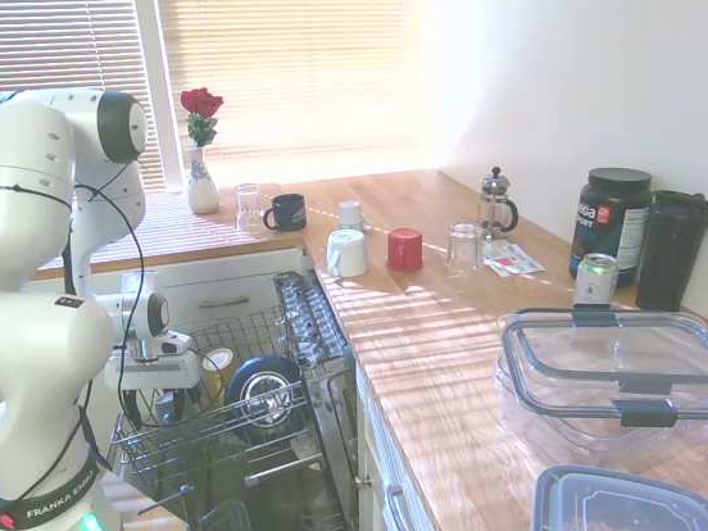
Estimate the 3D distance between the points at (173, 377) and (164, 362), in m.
0.04
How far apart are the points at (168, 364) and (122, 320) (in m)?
0.18
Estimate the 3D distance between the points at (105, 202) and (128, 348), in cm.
35.7
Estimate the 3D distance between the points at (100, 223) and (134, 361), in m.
0.35
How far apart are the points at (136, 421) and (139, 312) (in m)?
0.31
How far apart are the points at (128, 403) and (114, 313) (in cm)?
26.6
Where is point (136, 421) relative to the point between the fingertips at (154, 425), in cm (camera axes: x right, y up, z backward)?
-4.0, 0.8, 0.0
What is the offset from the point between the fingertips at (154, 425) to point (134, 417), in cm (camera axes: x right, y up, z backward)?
-4.2, 2.0, 0.9
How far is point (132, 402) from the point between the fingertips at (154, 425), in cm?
7.0
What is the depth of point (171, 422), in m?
1.09
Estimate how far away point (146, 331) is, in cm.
96.2
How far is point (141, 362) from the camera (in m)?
1.07
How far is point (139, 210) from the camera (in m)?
0.87
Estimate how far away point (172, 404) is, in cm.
108.3
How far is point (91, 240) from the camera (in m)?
0.87
